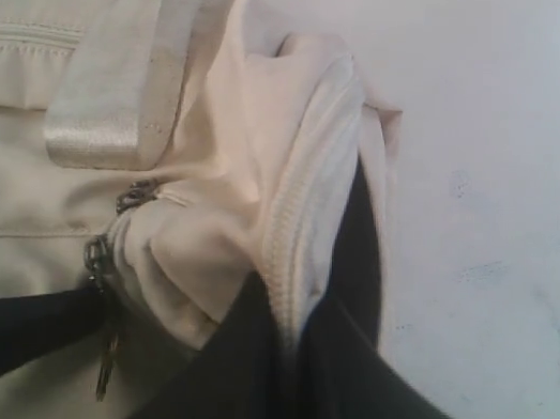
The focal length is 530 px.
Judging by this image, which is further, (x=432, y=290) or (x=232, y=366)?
(x=432, y=290)

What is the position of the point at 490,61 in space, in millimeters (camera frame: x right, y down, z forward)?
(129, -91, 318)

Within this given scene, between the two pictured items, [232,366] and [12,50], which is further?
[12,50]

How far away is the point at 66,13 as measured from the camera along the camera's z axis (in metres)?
0.238

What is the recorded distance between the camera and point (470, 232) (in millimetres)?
311

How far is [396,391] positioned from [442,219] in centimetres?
25.1

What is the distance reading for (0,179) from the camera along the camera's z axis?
238mm

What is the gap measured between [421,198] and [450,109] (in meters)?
0.057

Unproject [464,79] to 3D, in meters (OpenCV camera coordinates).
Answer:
(0.112, -0.079, 0.318)

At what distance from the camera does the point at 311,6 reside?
1.069ft

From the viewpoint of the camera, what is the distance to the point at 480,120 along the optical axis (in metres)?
0.316

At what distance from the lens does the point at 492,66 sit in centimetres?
31.8

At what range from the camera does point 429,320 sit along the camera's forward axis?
12.15 inches

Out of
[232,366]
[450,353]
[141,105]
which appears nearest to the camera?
[232,366]

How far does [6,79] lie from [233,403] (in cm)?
22.1

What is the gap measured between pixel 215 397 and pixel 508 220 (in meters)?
0.278

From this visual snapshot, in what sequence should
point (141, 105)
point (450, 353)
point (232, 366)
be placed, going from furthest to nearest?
point (450, 353) → point (141, 105) → point (232, 366)

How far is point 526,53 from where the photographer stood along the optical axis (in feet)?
1.040

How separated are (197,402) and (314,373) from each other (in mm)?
19

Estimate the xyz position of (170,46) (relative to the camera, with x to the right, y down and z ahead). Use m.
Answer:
(-0.046, -0.069, 0.220)

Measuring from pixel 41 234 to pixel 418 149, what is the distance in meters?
0.210

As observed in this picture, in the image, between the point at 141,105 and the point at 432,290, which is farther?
the point at 432,290

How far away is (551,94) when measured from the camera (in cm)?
31.4
